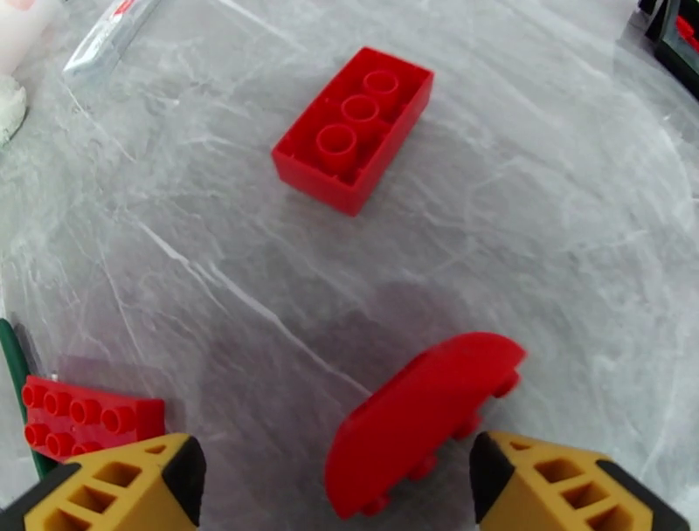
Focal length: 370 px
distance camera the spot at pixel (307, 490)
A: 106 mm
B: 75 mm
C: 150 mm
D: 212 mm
A: 106 mm
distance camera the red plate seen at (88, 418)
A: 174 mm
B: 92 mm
B: 92 mm
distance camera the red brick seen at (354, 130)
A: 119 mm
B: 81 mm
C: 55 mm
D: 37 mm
A: 119 mm
